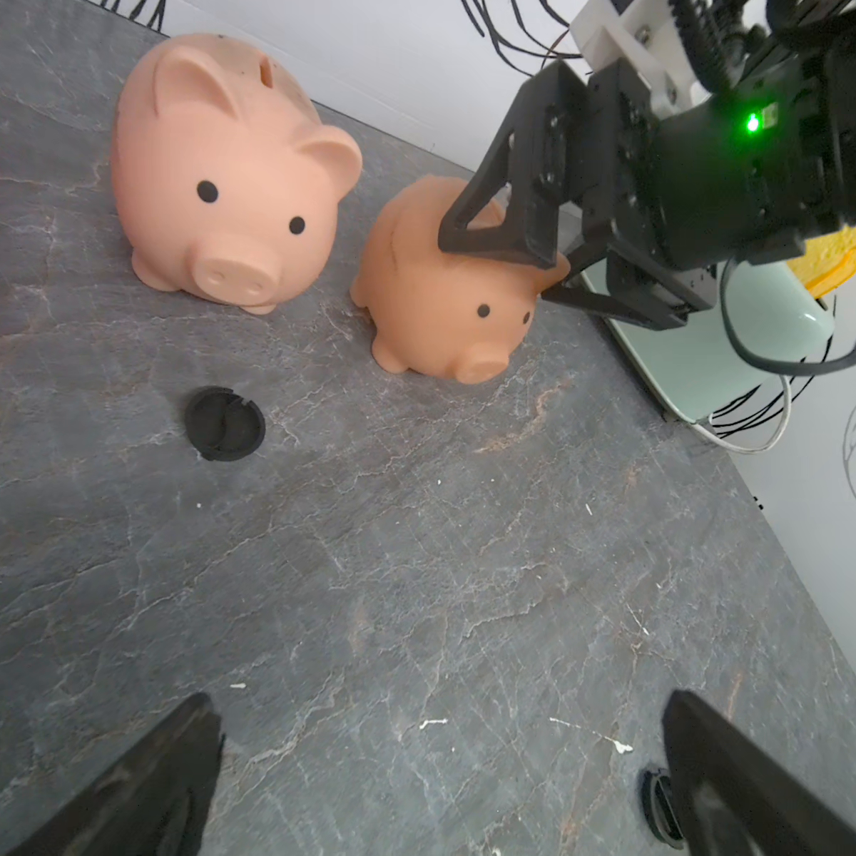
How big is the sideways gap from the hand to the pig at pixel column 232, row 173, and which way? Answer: Left by 8.3 cm
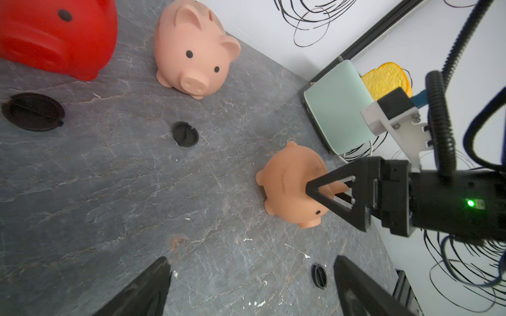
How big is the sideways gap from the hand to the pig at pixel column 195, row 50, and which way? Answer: Left by 6.6 cm
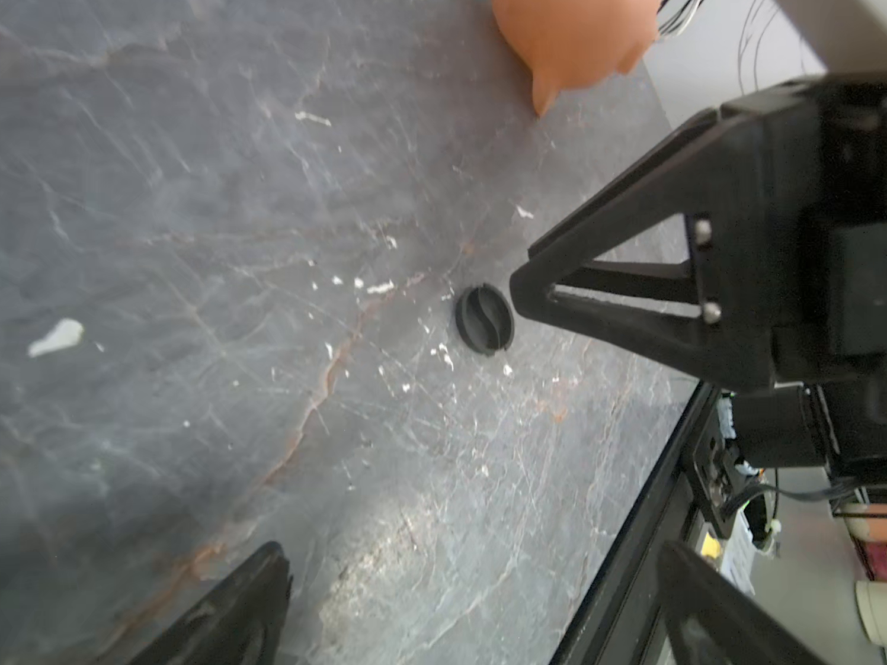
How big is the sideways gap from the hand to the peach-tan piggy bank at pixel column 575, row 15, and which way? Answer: Right by 6.5 cm
